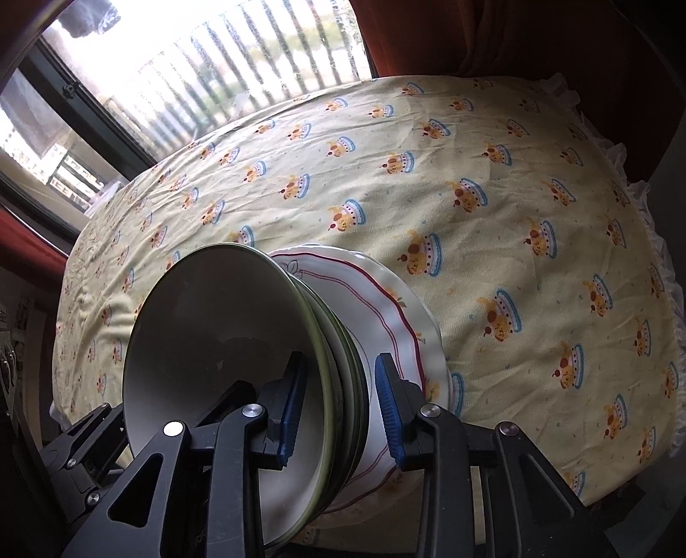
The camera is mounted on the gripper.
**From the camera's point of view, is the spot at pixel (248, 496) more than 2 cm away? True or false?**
true

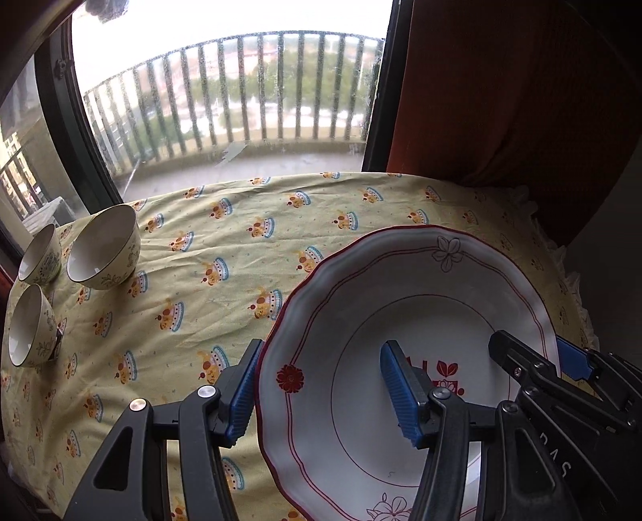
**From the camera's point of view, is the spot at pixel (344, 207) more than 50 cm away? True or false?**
false

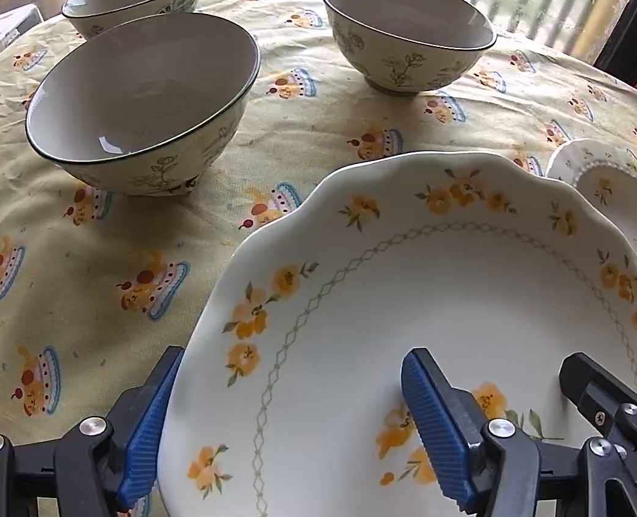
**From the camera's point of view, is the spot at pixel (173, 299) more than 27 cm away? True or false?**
false

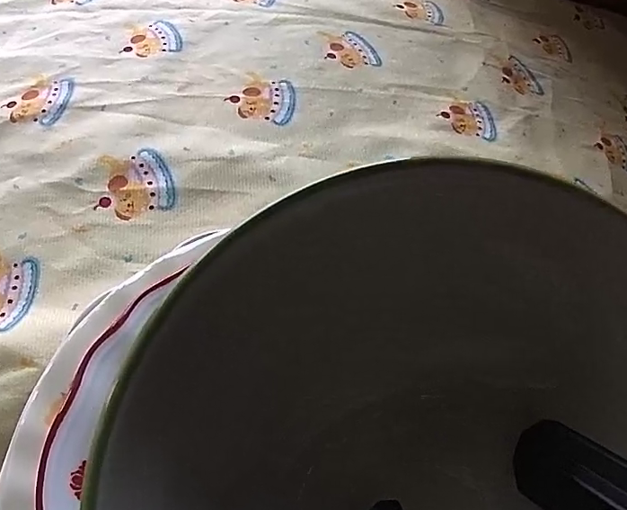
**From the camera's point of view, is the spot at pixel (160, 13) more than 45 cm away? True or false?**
false

